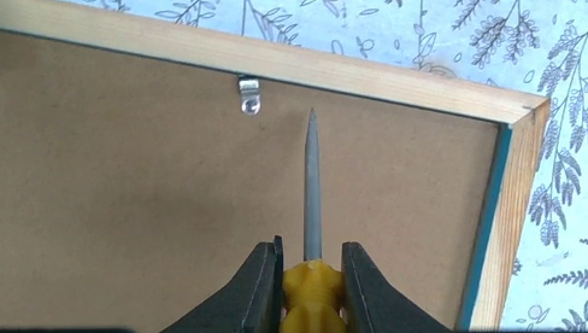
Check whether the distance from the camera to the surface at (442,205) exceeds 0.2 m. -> yes
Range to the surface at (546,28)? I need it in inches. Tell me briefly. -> The distance between the lens and the surface at (546,28) is 9.5 in.
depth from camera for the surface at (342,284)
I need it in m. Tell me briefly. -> The surface at (342,284) has a depth from the camera of 0.118 m.
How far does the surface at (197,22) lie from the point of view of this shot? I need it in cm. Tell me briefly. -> The range from the camera to the surface at (197,22) is 23.0 cm.
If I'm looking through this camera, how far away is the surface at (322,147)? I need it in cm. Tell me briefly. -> The range from the camera to the surface at (322,147) is 22.9 cm.
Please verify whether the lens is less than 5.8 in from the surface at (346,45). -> no
